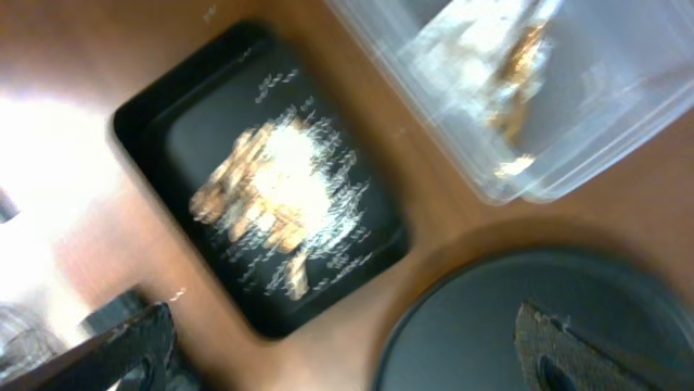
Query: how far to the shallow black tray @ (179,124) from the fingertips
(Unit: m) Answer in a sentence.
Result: The shallow black tray @ (179,124) is located 0.34 m from the end effector's fingertips.
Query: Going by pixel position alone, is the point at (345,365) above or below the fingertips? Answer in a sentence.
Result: The point at (345,365) appears below the fingertips in the 2D image.
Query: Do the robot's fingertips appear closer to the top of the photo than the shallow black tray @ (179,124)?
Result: No.
